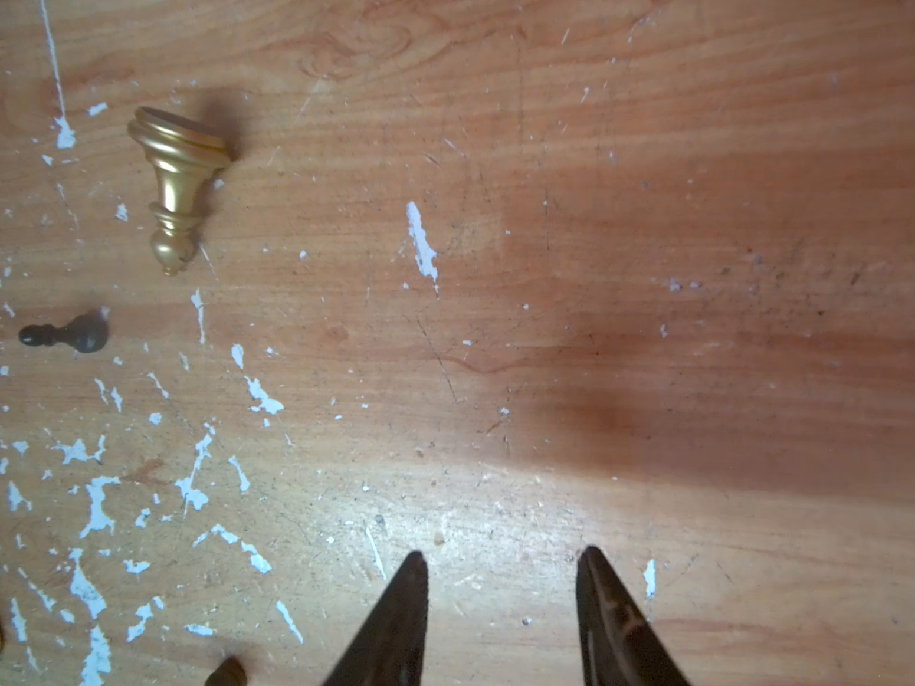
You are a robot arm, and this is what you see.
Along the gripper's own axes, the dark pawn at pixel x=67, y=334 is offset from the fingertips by 187 mm left, 16 mm up and 89 mm forward.
